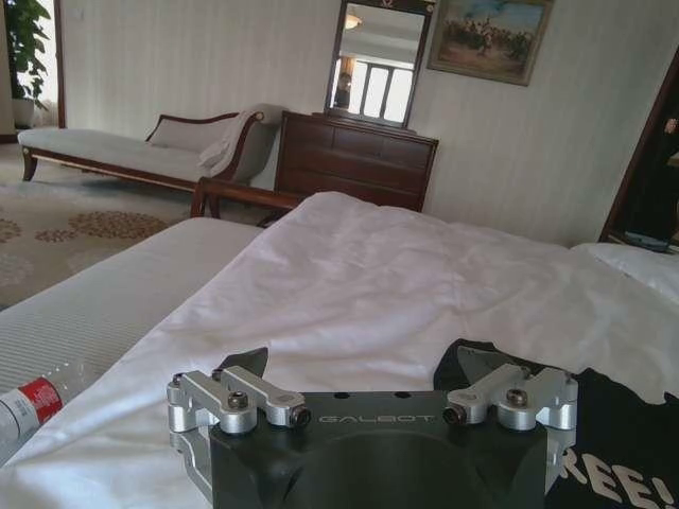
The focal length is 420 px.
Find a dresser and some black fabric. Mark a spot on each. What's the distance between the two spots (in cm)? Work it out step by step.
Dresser: pixel (378, 164), depth ≈ 311.5 cm
Black fabric: pixel (621, 463), depth ≈ 51.1 cm
Difference in the image plane ≈ 95.8 cm
Depth difference = 311.5 - 51.1 = 260.4 cm
Distance = √(difference in the image plane² + depth difference²) = √(95.8² + 260.4²) = 277.5 cm
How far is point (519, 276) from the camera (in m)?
1.134
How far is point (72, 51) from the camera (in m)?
3.562
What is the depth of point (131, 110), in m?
3.668
